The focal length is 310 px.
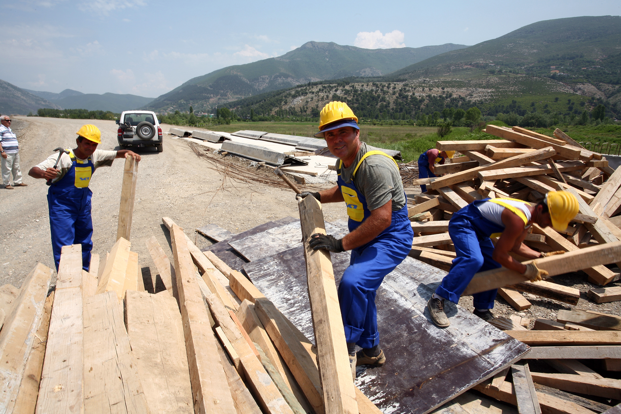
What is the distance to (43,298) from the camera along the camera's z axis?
234 cm

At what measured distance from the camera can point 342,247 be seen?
2.15 metres

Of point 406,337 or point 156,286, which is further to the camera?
point 156,286

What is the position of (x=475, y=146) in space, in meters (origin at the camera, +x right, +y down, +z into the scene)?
(3.07, -1.12, 5.76)

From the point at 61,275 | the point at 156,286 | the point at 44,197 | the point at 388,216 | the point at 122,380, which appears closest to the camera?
the point at 122,380

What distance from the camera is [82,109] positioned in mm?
45288

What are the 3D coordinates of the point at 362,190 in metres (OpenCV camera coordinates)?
(0.38, -0.12, 2.22)

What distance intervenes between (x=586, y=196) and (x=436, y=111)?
7433 centimetres

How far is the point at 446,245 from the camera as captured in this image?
15.3 feet

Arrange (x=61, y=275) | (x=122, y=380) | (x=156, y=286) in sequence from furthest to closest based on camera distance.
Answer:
(x=156, y=286)
(x=61, y=275)
(x=122, y=380)

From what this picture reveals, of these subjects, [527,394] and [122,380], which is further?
[527,394]

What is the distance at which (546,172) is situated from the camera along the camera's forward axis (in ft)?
17.1

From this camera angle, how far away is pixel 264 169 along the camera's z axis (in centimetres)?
1116

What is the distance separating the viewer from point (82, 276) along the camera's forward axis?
8.44ft

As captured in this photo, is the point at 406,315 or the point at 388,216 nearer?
the point at 388,216

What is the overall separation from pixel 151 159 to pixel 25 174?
12.5ft

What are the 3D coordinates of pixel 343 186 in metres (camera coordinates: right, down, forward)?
(0.26, -0.16, 2.45)

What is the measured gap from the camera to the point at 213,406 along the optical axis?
1523mm

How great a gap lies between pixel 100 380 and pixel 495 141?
21.8 ft

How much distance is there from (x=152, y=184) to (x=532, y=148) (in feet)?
30.5

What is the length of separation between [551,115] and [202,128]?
66.0 meters

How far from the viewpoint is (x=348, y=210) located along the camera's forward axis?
245 centimetres

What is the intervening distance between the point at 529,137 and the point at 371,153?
5.11m
